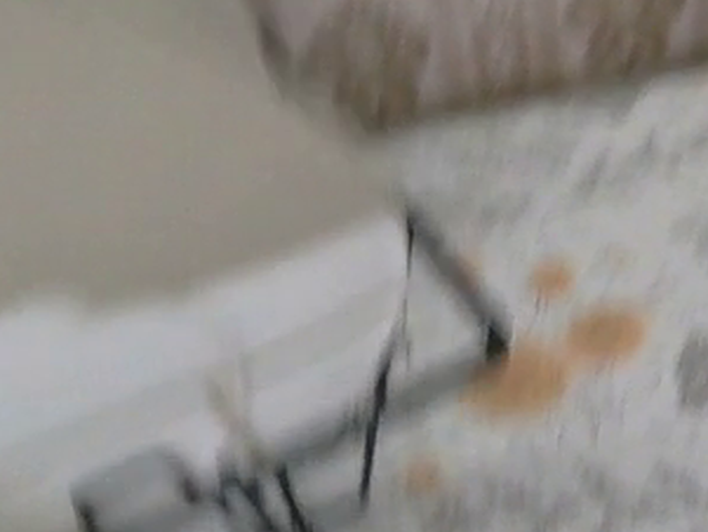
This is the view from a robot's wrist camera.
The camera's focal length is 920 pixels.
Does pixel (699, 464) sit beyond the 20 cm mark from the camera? Yes.
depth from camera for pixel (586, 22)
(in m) About 0.484 m.
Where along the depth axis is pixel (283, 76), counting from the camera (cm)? About 49.1 cm.
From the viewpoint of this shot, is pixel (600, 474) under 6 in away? No.
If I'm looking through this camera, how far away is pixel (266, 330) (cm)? About 20.9 cm.
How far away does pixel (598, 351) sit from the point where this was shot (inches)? About 13.4 in.
